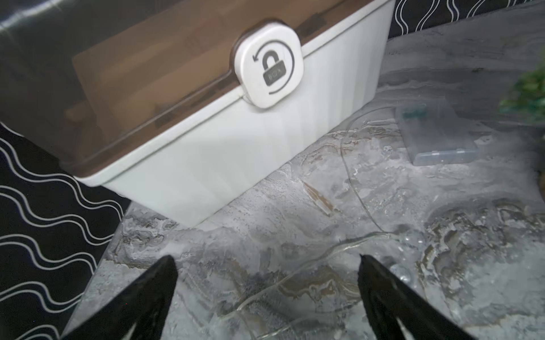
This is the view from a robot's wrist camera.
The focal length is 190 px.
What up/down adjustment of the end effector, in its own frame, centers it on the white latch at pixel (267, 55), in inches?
3.5 up
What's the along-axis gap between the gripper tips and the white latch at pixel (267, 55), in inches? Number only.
3.4
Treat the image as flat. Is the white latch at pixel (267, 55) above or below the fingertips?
above
